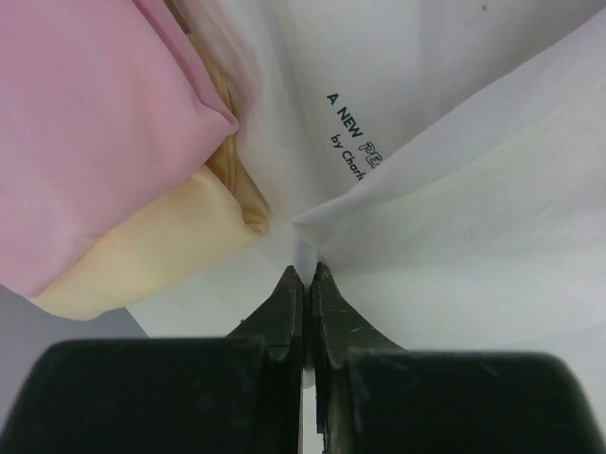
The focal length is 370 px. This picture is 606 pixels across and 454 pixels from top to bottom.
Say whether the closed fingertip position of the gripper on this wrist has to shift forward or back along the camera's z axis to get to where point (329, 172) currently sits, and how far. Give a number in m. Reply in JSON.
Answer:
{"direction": "forward", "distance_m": 0.039}

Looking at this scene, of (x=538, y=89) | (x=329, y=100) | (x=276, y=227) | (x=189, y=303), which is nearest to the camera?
(x=538, y=89)

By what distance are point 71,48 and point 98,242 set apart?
0.359ft

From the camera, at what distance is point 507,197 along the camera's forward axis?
0.494ft

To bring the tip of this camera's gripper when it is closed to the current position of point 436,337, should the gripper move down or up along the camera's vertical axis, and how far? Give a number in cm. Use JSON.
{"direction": "down", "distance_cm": 3.9}

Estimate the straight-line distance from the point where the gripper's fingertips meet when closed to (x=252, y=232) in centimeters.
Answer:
4.9

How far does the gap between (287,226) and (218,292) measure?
90 millimetres

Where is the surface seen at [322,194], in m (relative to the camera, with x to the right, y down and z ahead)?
(0.008, -0.018, 0.196)

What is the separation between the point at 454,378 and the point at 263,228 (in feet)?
0.540

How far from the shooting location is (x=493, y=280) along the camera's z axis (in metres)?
0.172

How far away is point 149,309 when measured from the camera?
1.062 ft

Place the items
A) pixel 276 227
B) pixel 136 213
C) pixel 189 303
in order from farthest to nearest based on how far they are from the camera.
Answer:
pixel 189 303, pixel 276 227, pixel 136 213

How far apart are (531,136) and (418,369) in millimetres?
140

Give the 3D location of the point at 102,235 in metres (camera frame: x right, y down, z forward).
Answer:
(-0.114, 0.004, 0.203)

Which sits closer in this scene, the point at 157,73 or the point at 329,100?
the point at 157,73

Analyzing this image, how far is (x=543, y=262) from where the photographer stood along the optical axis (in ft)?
0.527

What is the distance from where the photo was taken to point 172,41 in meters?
0.154

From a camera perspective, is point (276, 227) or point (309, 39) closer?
point (309, 39)

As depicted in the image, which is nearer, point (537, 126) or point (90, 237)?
point (537, 126)

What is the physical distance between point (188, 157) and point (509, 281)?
15.6 cm

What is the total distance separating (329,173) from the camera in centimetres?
18.9

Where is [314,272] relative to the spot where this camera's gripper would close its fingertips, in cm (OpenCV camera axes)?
(0.2, -0.3, -1.6)

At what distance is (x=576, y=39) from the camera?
0.121 meters

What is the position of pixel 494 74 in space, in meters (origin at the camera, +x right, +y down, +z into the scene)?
(0.071, -0.058, 0.139)

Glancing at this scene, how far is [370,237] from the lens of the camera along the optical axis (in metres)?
0.159

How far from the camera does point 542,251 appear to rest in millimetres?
158

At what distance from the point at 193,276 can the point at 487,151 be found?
0.702 feet
